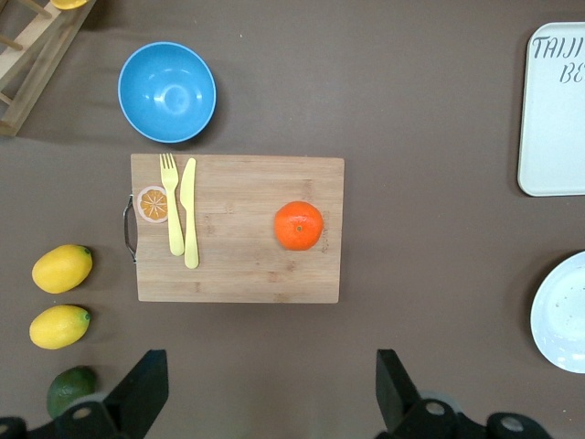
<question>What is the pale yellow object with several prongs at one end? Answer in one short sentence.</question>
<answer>It is a fork.</answer>
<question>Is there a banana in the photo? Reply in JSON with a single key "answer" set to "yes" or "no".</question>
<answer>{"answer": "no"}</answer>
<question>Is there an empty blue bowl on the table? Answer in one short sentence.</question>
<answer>Yes, there is an empty blue bowl on the table.</answer>
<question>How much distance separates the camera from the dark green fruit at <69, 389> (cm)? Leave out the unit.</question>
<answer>54.8</answer>
